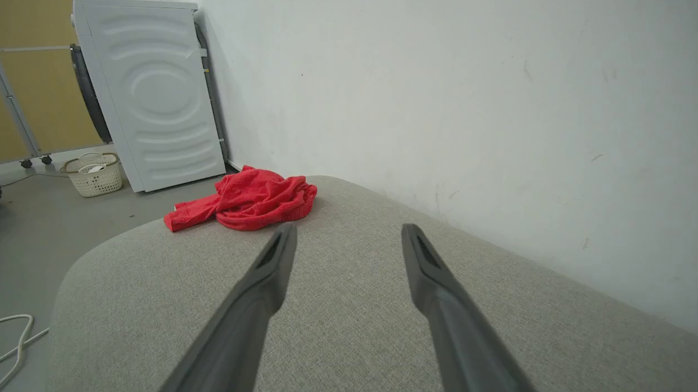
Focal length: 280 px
- Need to know the nearer one: the spot at pixel <73, 356> or the spot at pixel <616, 119>.
- The closer one is the spot at pixel <73, 356>.
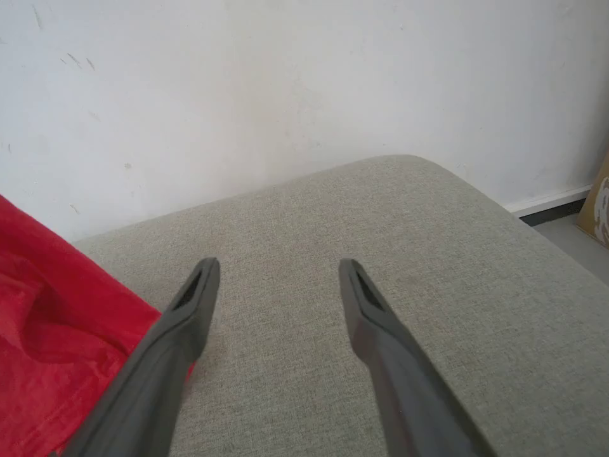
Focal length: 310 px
- Need to know the nearer one: the spot at pixel <183, 230> or the spot at pixel <432, 49>.
- The closer one is the spot at pixel <183, 230>.
